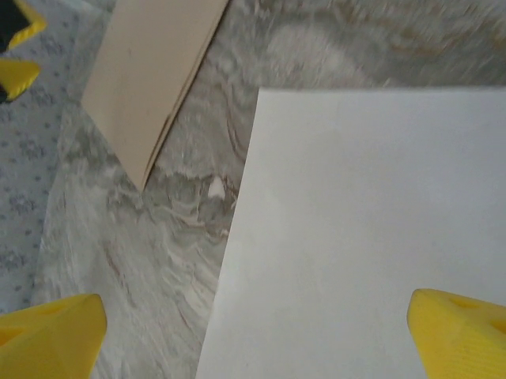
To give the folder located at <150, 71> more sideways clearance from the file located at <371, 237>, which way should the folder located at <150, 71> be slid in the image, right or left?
left

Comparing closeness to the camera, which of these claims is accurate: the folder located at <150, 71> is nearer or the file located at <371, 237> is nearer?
the file is nearer

